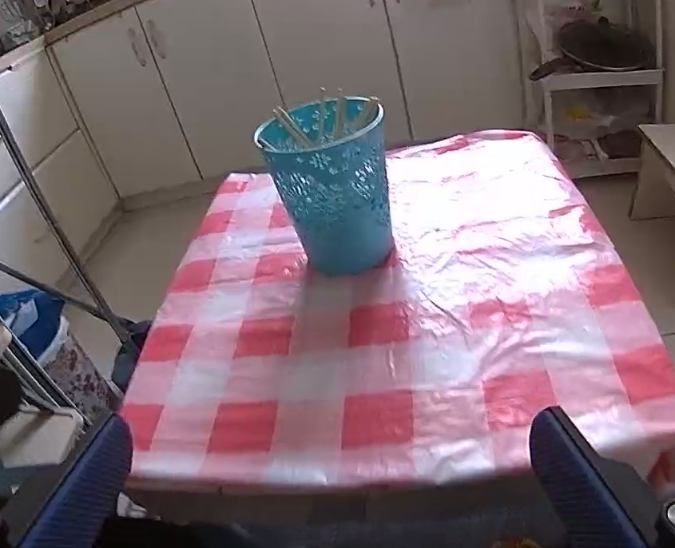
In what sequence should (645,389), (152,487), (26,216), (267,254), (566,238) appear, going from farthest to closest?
(26,216) → (267,254) → (566,238) → (152,487) → (645,389)

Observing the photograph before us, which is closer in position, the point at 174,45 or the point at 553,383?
the point at 553,383

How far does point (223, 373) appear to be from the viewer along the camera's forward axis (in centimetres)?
45.4

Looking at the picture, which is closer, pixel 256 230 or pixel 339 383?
pixel 339 383

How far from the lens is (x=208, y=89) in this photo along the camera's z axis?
4.829ft

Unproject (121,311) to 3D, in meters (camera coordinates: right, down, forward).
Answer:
(-0.641, 0.111, 1.351)

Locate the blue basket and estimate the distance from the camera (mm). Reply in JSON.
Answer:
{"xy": [331, 191], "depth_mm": 461}

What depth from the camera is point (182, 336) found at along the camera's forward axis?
20.00 inches

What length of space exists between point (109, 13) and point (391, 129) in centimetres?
100.8

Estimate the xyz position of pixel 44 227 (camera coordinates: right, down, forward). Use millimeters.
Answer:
(-937, -152, 1366)

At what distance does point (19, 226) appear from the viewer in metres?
1.26

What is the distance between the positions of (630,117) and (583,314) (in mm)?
1070

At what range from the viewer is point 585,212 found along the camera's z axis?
0.51 metres

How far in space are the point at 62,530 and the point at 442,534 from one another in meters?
0.73

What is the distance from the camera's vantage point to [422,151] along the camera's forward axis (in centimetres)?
70.4

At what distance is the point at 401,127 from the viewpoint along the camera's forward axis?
59.38 inches

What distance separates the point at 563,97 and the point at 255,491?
4.183 feet

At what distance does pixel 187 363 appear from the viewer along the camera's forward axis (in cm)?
47.5
